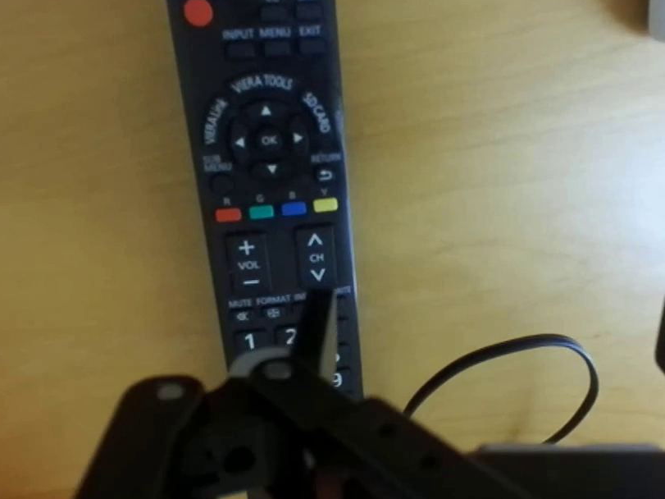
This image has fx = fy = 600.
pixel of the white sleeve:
not in frame
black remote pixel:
(x=274, y=189)
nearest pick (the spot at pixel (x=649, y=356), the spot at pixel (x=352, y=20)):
the spot at pixel (x=352, y=20)
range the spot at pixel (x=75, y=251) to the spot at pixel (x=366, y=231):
0.107 metres
